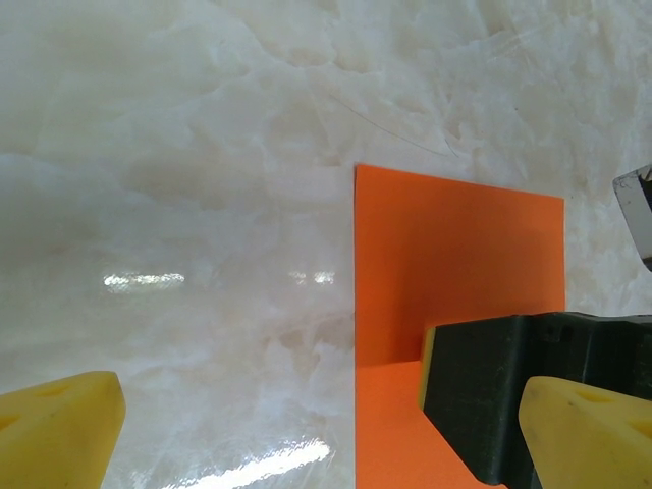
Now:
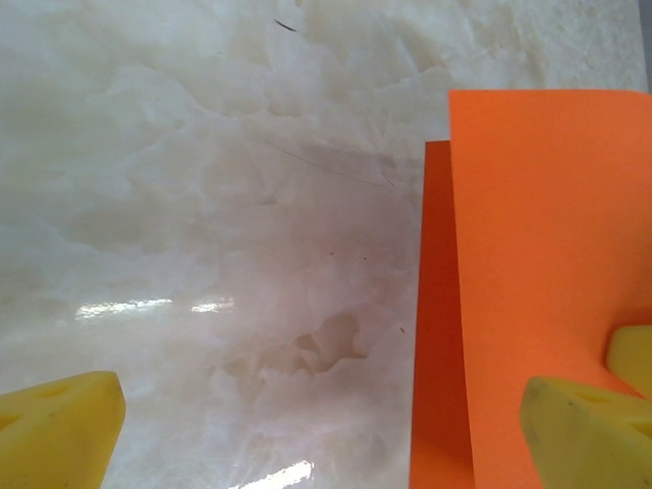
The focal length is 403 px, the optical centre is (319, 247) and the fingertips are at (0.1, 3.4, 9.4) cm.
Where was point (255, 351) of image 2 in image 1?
[312, 324]
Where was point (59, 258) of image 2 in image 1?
[116, 207]
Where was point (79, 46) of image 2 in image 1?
out of view
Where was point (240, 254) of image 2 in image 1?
[302, 216]
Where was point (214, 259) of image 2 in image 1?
[275, 220]
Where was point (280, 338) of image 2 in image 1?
[338, 311]
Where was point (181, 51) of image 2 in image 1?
out of view
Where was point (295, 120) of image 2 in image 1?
[362, 76]
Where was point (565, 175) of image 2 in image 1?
out of view
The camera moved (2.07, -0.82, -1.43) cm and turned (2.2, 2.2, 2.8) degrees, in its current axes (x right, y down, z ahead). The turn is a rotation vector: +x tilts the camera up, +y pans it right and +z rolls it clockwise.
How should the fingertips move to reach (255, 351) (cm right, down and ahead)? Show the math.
In image 1: (312, 324)
Lens distortion: small
With the camera's turn undone = (312, 324) rotated by (-2.2, -2.2, -2.8) degrees = (301, 341)
Parallax in x = 301 − 255 = 46 px
Pixels from centre = 301 − 319 = -18 px
Depth = (focal length × move right − pixels from centre × move ahead) ÷ parallax = (403 × 2.07 − (-18) × (-1.43)) ÷ 46 = (834.21 − 25.74) ÷ 46 = 808.47 ÷ 46 = 17.6 cm
Right of the camera = (x − centre x) × depth ÷ focal length = (255 − 319) × 17.6 ÷ 403 = -2.8 cm
Down from the camera = (y − centre y) × depth ÷ focal length = (351 − 247) × 17.6 ÷ 403 = 4.5 cm
From the fingertips = (right, down, depth) − fingertips = (-2.8, 4.5, 17.6) − (0.1, 3.4, 9.4) = (-2.9, 1.1, 8.2) cm
Would the fingertips close on that exact spot? no
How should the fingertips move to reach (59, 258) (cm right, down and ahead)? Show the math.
In image 1: (116, 207)
Lens distortion: small
With the camera's turn undone = (116, 207) rotated by (-2.2, -2.2, -2.8) degrees = (95, 232)
Parallax in x = 95 − 59 = 36 px
Pixels from centre = 95 − 319 = -224 px
Depth = (focal length × move right − pixels from centre × move ahead) ÷ parallax = (403 × 2.07 − (-224) × (-1.43)) ÷ 36 = (834.21 − 320.32) ÷ 36 = 513.89 ÷ 36 = 14.3 cm
Right of the camera ≈ -9.4 cm
Down from the camera ≈ 0.4 cm
From the fingertips = (right, down, depth) − fingertips = (-9.4, 0.4, 14.3) − (0.1, 3.4, 9.4) = (-9.5, -3.0, 4.9) cm
Would the fingertips close on that exact spot? no
